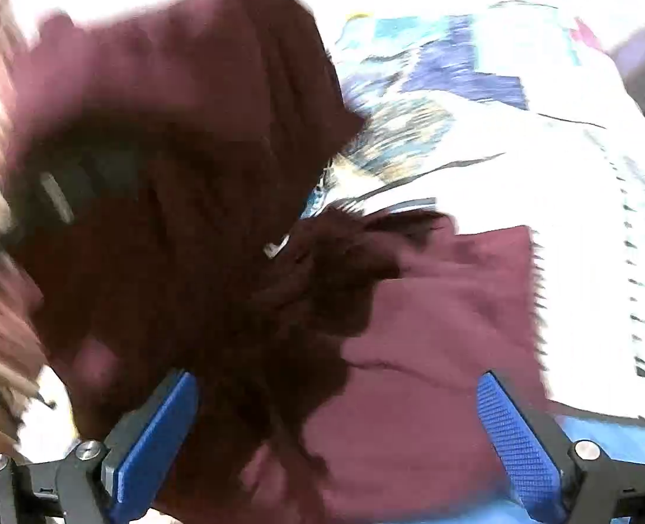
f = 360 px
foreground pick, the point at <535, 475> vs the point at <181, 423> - the point at <535, 475>
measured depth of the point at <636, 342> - 16 centimeters
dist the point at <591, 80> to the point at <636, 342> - 51 centimeters
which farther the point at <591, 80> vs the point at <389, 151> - the point at <591, 80>
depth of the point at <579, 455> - 6 centimeters
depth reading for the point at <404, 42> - 60 centimeters
